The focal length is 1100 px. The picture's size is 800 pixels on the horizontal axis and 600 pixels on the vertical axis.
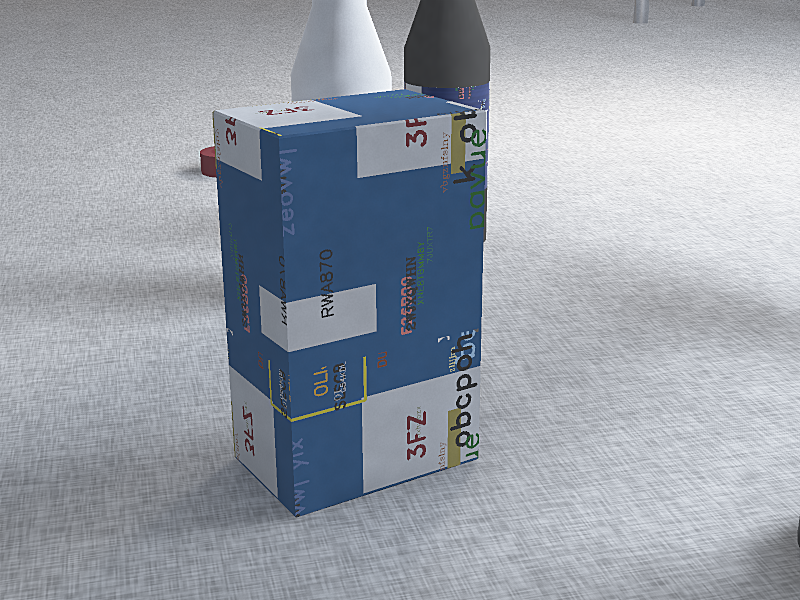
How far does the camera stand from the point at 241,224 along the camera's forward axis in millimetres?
437

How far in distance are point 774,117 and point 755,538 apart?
35.23 inches

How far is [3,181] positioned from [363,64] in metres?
0.48

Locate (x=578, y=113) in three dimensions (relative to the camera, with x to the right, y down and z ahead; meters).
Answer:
(0.204, -0.214, 1.256)

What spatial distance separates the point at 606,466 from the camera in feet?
1.60

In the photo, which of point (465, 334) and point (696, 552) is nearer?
point (696, 552)

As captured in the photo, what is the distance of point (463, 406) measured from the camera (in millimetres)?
479

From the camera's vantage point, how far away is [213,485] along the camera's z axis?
0.47 m

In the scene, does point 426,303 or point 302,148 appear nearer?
point 302,148

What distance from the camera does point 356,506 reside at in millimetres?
456

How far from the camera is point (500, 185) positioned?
951 millimetres

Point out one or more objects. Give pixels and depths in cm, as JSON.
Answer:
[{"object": "box", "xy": [352, 290], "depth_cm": 42.9}]

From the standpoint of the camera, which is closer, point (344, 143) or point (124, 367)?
point (344, 143)

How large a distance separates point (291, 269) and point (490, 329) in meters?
0.25

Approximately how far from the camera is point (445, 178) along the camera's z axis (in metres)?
0.44

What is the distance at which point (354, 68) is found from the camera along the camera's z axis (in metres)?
0.63

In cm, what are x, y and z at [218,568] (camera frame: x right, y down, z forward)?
(-6.9, 10.2, 41.5)

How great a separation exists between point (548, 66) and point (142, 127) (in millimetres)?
654
